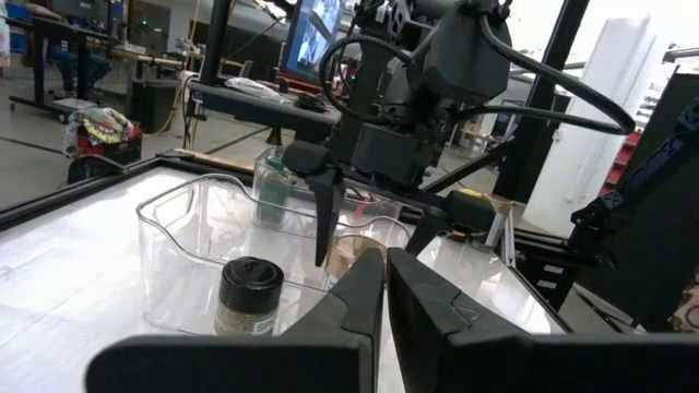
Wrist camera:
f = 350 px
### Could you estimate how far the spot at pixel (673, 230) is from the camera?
235.4 centimeters

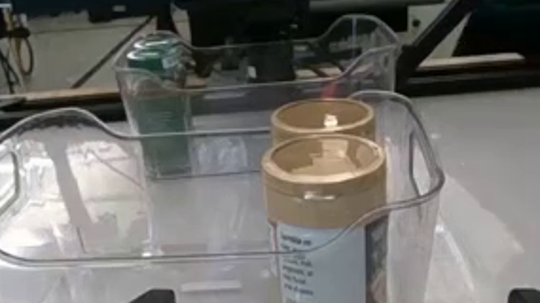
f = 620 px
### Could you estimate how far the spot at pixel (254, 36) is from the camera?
71.7 centimeters

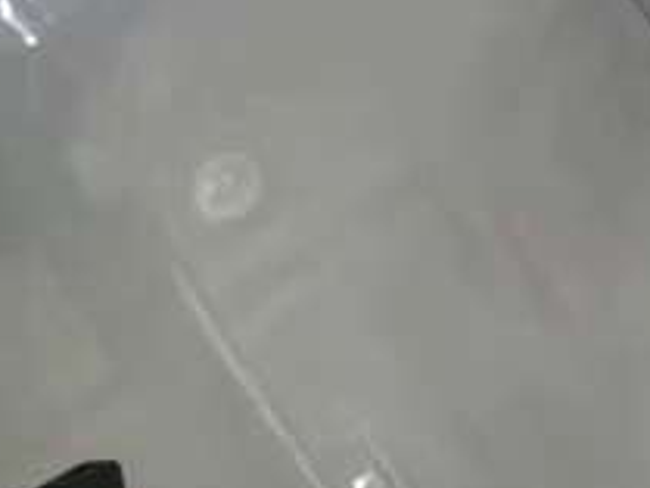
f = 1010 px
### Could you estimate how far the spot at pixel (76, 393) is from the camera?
32.6 centimeters

